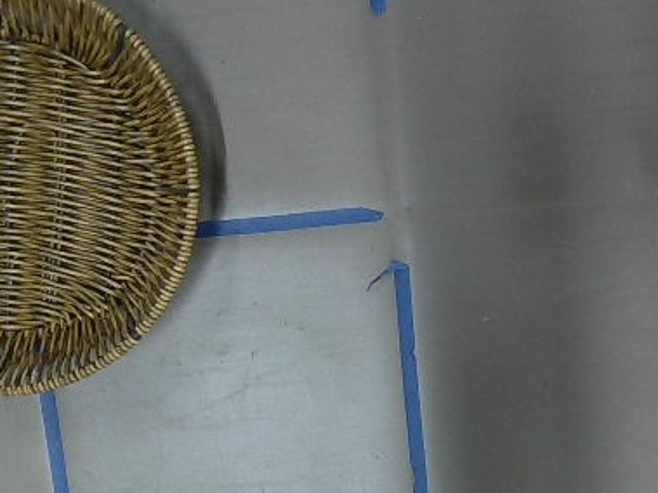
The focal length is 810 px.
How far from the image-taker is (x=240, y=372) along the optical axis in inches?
20.80

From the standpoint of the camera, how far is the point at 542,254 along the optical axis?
1.658ft

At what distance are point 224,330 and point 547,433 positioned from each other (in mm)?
221

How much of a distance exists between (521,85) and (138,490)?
14.19 inches

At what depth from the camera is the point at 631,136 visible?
494mm

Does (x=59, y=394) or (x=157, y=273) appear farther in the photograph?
(x=59, y=394)

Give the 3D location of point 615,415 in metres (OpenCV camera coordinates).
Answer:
(0.187, 0.111, 0.511)

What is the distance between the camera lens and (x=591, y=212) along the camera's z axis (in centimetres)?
50.0

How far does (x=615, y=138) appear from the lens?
19.49 inches

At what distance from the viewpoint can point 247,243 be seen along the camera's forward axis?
520 millimetres

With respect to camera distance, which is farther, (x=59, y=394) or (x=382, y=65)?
(x=59, y=394)

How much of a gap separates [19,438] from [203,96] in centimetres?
25.4

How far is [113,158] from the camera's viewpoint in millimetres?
515

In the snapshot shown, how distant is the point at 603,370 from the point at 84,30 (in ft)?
1.24

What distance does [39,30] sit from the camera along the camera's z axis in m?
0.51

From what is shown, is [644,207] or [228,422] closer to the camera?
[644,207]

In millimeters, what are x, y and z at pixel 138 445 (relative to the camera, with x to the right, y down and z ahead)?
(-125, 131, 538)

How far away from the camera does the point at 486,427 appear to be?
1.702 ft

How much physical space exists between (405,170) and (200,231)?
13.4cm

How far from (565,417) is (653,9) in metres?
0.26

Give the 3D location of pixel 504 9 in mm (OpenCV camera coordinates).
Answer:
(106, -143, 493)
